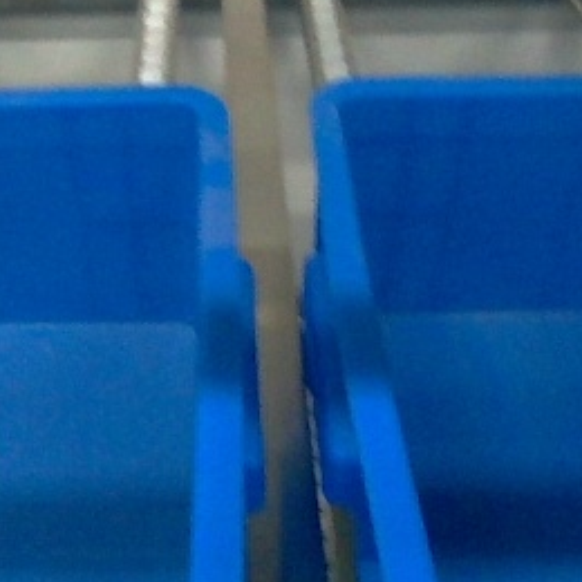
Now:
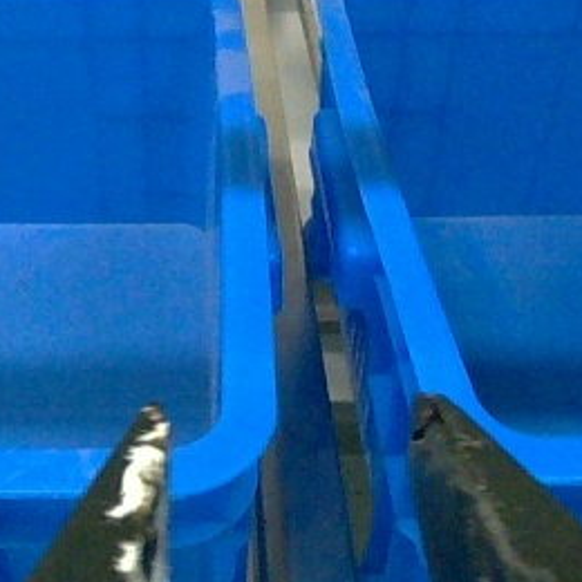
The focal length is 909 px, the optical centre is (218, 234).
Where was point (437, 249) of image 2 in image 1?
[444, 353]
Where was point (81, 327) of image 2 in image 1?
[68, 448]
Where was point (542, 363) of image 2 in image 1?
[553, 491]
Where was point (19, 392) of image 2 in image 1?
[2, 526]
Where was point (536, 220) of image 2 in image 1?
[549, 316]
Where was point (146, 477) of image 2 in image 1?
on the gripper
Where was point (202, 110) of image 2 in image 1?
[193, 218]
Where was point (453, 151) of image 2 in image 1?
[460, 251]
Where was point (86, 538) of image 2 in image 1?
on the gripper
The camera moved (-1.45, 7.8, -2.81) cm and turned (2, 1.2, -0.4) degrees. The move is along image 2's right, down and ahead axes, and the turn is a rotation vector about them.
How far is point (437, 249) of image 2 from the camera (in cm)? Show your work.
Same point in image 1: (444, 353)
Lens distortion: small
Corrected for the turn = (444, 353) rotated by (-2, -1.2, 0.4) degrees = (424, 386)
Disparity in y = 386 - 249 = 137 px
Pixels from centre = 386 - 234 = 152 px
Depth = (focal length · move down - pixels from centre · move ahead) / disparity = (909 · 7.8 - 152 · (-2.81)) / 137 = (7090.2 - (-427.12)) / 137 = 7517.32 / 137 = 54.9 cm
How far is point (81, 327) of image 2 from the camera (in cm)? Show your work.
Same point in image 1: (68, 448)
Lens distortion: small
Corrected for the turn = (68, 448) rotated by (-2, -1.2, 0.4) degrees = (45, 482)
Disparity in y = 482 - 327 = 155 px
Pixels from centre = 482 - 234 = 248 px
Depth = (focal length · move down - pixels from centre · move ahead) / disparity = (909 · 7.8 - 248 · (-2.81)) / 155 = (7090.2 - (-696.88)) / 155 = 7787.08 / 155 = 50.2 cm
